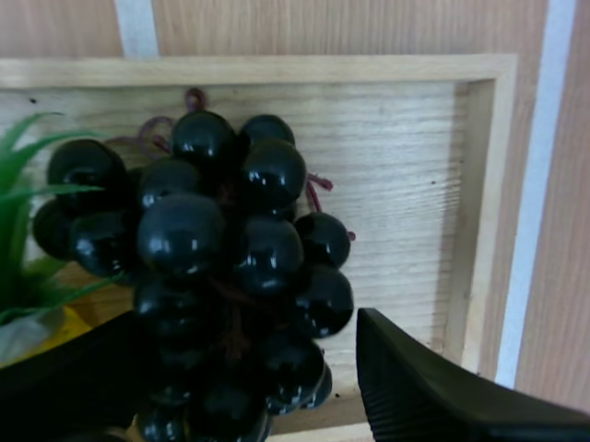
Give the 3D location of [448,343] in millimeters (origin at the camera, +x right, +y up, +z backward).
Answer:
(71, -56, -168)

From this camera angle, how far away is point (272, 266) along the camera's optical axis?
85 millimetres

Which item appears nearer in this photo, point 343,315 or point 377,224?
point 343,315

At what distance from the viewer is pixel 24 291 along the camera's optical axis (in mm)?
96

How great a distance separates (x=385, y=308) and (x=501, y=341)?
0.253ft

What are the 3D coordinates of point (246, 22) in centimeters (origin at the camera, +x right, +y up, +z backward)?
(-1.8, 7.3, -12.9)

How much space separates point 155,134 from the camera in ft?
0.418

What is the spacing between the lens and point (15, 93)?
118 mm

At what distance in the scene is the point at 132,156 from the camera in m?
0.129

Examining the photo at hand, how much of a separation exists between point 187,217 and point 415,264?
112 mm

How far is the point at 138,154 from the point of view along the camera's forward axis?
0.422 ft

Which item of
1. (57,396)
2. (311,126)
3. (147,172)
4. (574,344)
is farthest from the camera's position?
(574,344)

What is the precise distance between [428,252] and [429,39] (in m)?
0.087

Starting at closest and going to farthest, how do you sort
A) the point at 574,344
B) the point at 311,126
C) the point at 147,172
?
the point at 147,172
the point at 311,126
the point at 574,344

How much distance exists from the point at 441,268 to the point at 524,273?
0.052 meters

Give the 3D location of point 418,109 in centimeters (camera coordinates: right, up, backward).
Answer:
(4.7, 4.4, -13.7)

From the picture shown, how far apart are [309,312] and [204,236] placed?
0.032 m

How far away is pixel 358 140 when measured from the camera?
138mm

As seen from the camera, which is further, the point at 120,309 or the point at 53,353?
the point at 120,309

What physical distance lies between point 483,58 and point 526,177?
0.069 metres

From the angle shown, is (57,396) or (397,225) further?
(397,225)

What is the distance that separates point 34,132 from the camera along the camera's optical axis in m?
0.123

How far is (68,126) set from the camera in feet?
0.405
